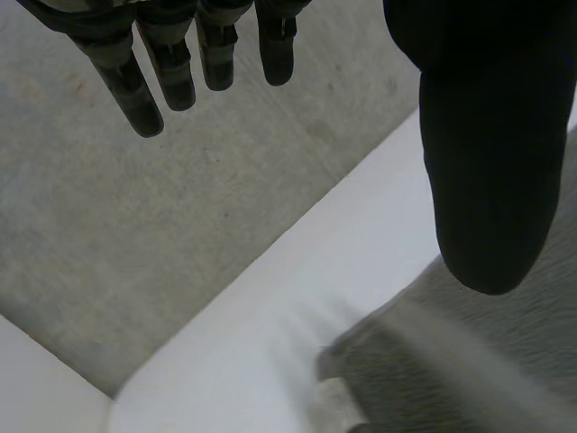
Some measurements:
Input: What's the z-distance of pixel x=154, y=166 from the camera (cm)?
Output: 59.4
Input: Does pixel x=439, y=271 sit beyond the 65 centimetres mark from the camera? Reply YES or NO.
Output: NO
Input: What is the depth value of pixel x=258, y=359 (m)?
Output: 0.396
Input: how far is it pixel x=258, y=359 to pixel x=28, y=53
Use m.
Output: 0.553
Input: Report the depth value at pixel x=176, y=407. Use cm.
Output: 43.8
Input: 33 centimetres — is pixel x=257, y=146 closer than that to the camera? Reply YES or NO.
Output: NO
